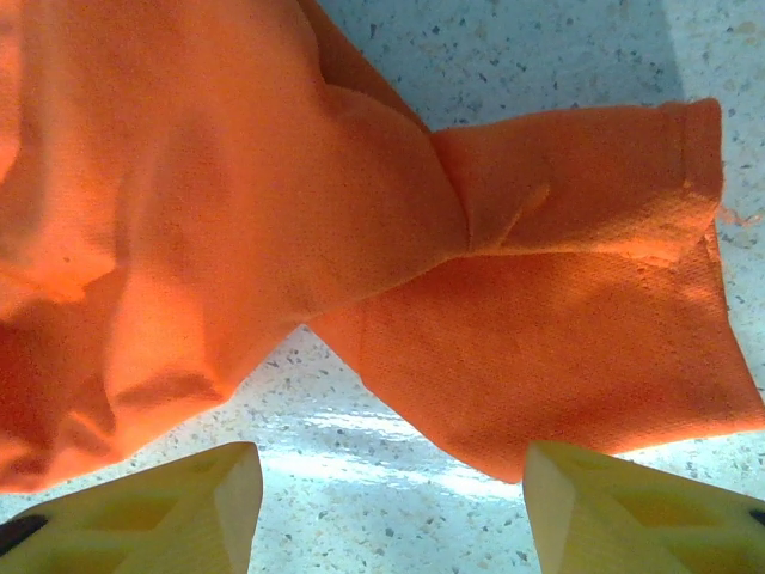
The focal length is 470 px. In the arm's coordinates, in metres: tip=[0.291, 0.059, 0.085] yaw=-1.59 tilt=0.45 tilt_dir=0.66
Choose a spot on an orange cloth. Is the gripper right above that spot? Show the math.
Orange cloth: pixel (221, 184)
Where the gripper would land: (443, 382)
Offset right in the image: about -0.068 m
Offset up in the image: about 0.063 m
Image right, in the arm's axes = (cos(yaw), sin(yaw)) = (cos(-1.59), sin(-1.59)) = (-0.019, -1.000)
Image up, in the arm's axes = (-sin(yaw), cos(yaw)) = (1.000, -0.019)
Move = offset right * image right + offset up * image up = -0.068 * (-0.019, -1.000) + 0.063 * (1.000, -0.019) = (0.064, 0.067) m
Target = tip + move = (0.291, 0.059) + (0.064, 0.067) = (0.355, 0.126) m
Length of the move = sqrt(0.064^2 + 0.067^2) = 0.093 m
Lined up (within 0.02 m)? 0.093 >= 0.02, so no
